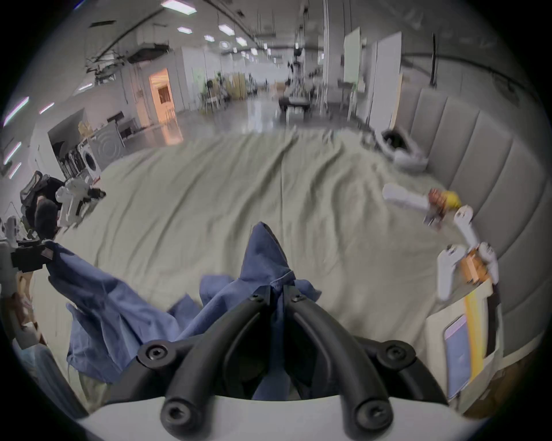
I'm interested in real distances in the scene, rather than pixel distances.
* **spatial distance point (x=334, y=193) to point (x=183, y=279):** 35.6 cm
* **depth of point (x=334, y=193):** 36.4 cm
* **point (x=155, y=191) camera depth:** 40.7 cm
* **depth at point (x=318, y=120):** 277.9 cm
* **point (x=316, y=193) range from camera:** 36.6 cm
